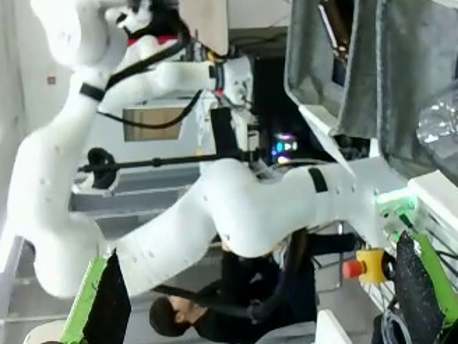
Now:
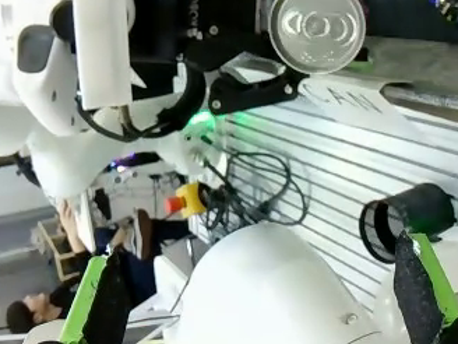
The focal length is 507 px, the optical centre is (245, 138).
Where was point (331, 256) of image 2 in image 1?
out of view
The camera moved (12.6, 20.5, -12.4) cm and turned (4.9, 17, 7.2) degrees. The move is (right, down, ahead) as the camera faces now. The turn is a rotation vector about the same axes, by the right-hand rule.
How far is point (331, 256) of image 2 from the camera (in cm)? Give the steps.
Match in image 1: out of view, so can't triangulate
Depth by eye ≈ 82.9 cm
